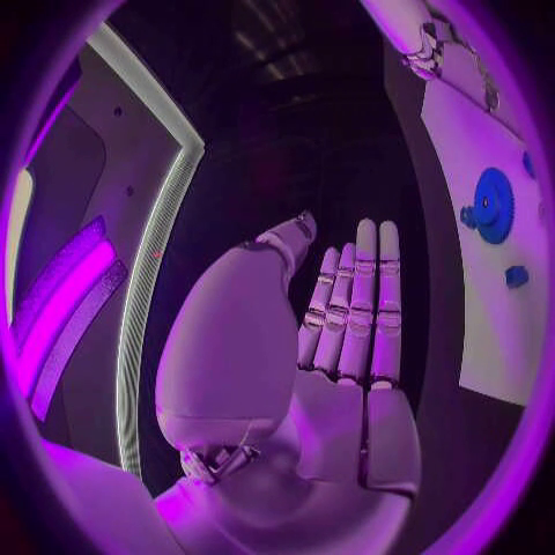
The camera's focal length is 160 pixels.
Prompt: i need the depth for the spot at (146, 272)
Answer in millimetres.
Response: 851

